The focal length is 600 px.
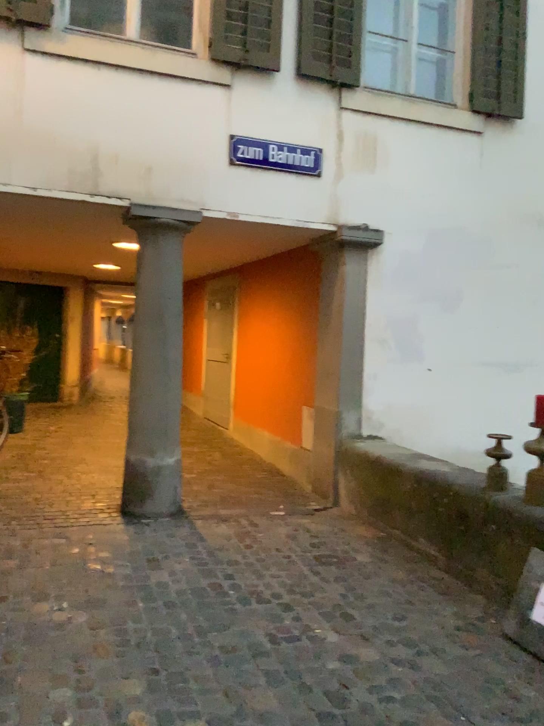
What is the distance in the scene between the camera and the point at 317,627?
2.88 m

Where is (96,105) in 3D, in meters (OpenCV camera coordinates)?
(-1.20, -1.72, 4.12)

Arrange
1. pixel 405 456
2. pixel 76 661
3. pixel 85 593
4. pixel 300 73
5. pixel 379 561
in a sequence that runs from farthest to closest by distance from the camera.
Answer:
pixel 300 73 > pixel 405 456 > pixel 379 561 > pixel 85 593 > pixel 76 661

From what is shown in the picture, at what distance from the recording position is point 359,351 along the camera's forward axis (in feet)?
16.2

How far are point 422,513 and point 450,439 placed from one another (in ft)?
2.41

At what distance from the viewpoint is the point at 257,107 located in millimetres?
4547

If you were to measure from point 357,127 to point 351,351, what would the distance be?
1816mm

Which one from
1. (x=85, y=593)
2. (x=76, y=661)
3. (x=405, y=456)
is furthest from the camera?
(x=405, y=456)

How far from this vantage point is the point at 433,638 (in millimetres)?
2854

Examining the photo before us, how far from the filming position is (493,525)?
3.30 metres

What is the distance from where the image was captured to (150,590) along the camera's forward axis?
315cm

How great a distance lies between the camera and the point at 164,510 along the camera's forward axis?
14.4 ft

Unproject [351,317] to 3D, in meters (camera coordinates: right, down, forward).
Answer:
(0.66, -0.31, 4.93)

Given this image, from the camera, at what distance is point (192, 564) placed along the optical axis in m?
3.53

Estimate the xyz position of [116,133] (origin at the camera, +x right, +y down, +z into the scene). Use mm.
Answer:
(-1074, -1539, 4172)

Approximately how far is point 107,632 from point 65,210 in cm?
308

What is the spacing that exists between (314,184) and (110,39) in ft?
5.81

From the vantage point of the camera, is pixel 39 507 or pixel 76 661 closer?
pixel 76 661

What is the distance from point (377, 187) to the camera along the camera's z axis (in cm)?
488

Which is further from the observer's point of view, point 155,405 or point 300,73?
point 300,73

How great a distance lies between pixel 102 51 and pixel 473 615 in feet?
13.9

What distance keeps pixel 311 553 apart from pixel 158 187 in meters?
2.71

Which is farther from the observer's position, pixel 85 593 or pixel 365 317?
pixel 365 317
